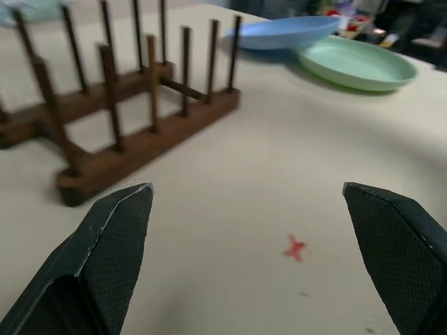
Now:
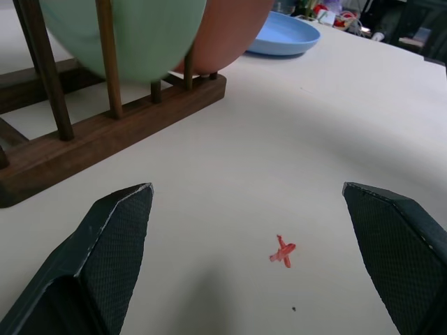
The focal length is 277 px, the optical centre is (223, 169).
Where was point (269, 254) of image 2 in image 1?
[281, 250]
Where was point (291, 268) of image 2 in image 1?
[303, 262]
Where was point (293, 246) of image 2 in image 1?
[304, 244]
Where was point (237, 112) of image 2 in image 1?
[254, 124]
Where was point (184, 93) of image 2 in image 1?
[206, 107]
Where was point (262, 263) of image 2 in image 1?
[278, 258]
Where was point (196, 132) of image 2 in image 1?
[218, 143]
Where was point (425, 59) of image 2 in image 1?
[437, 68]
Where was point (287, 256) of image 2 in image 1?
[298, 253]
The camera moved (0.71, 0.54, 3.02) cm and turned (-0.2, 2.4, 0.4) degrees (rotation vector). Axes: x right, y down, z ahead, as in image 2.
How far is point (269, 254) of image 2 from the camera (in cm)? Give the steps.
Same point in image 1: (281, 250)
Lens distortion: small
Corrected for the turn = (281, 250) rotated by (0.2, -2.4, -0.4) degrees = (269, 248)
Parallax in y = 248 − 254 = -6 px, too small to triangulate
Depth ≈ 16.1 cm
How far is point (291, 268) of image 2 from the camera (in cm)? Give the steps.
Same point in image 1: (303, 262)
Lens distortion: small
Corrected for the turn = (303, 262) rotated by (0.2, -2.4, -0.4) degrees = (291, 259)
Parallax in y = 259 − 268 = -9 px, too small to triangulate
Depth ≈ 15.6 cm
